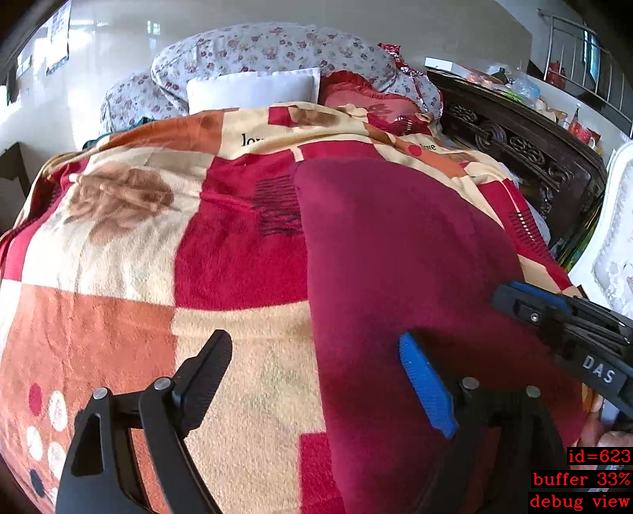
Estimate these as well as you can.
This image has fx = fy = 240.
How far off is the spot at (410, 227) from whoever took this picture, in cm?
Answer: around 14.5cm
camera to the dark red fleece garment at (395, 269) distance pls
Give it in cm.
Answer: around 13.1cm
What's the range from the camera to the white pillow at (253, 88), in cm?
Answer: around 53.0cm
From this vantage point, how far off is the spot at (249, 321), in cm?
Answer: around 15.4cm
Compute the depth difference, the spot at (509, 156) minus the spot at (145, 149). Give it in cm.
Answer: around 39.1cm
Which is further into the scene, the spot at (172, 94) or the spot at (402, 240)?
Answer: the spot at (172, 94)
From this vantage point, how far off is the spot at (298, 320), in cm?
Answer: around 15.4cm
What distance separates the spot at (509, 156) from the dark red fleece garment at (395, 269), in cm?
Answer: around 102.0cm
